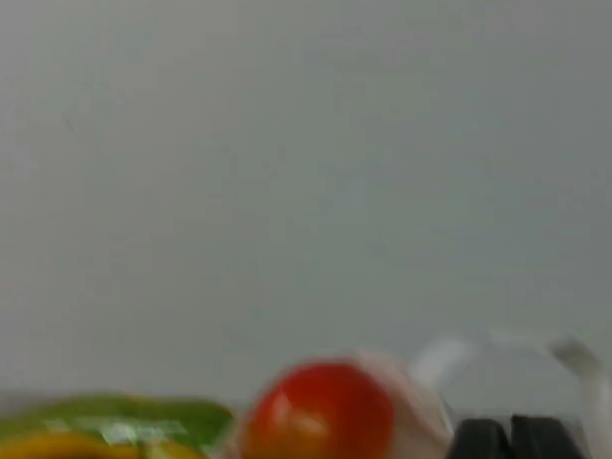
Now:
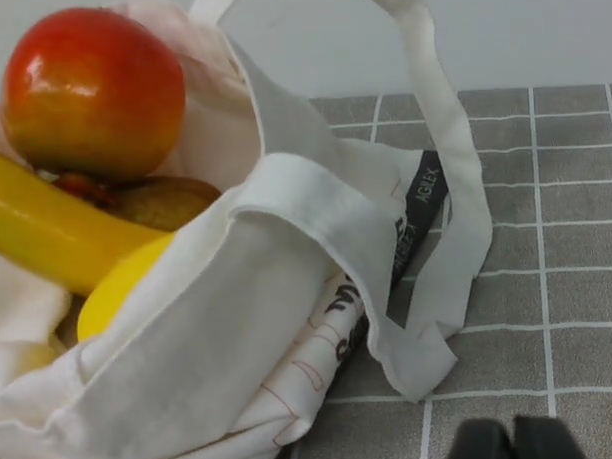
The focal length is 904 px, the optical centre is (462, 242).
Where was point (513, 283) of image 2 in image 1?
out of view
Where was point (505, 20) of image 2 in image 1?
out of view
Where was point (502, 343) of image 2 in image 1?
out of view
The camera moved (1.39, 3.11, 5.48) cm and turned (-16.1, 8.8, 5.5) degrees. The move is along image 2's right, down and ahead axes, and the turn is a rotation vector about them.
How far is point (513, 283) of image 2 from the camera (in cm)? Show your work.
Same point in image 1: out of view, so can't triangulate
Estimated depth ≈ 36.6 cm
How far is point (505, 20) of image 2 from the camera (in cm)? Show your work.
Same point in image 1: out of view, so can't triangulate
Estimated depth ≈ 49.4 cm
